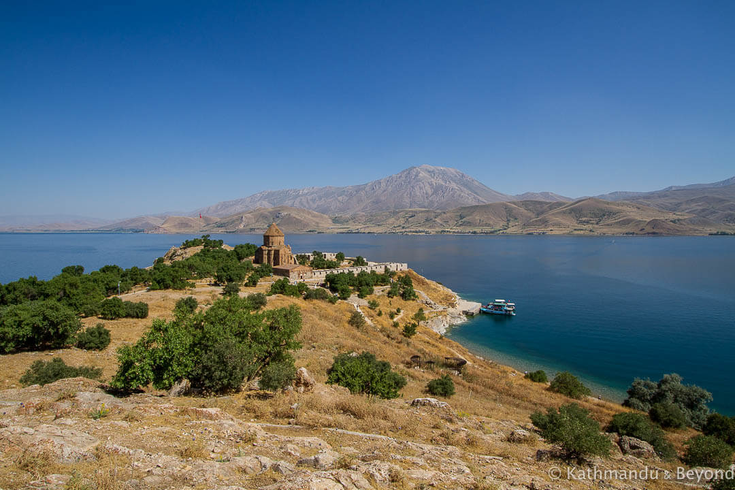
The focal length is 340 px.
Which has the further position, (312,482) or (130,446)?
(130,446)

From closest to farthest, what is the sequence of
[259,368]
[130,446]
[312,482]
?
[312,482] → [130,446] → [259,368]

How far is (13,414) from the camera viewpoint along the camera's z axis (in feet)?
26.2

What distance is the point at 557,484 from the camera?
7.51m

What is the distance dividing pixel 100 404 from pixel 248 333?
17.4 feet

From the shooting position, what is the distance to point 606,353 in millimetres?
33094

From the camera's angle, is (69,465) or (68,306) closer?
(69,465)

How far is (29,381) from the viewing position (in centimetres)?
1180

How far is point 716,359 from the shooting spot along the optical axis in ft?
102

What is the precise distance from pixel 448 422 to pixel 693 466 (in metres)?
8.10

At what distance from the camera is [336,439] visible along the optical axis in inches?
337

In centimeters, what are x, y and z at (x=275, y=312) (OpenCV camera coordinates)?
(-413, 303, 1523)

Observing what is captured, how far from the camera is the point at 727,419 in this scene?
55.6ft

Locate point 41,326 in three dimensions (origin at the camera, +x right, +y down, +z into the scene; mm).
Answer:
(-14971, 3739, 15508)

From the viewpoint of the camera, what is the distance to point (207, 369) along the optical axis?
447 inches

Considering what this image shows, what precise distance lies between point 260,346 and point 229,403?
8.94 feet

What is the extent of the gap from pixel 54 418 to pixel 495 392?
1923 centimetres

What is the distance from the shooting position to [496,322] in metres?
44.1

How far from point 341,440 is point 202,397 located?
216 inches

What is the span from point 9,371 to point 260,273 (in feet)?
98.0

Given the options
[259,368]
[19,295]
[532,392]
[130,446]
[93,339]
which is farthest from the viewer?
[19,295]

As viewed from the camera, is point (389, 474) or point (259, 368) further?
point (259, 368)

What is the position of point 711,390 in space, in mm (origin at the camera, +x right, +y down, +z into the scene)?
(26357, 11184, 25844)
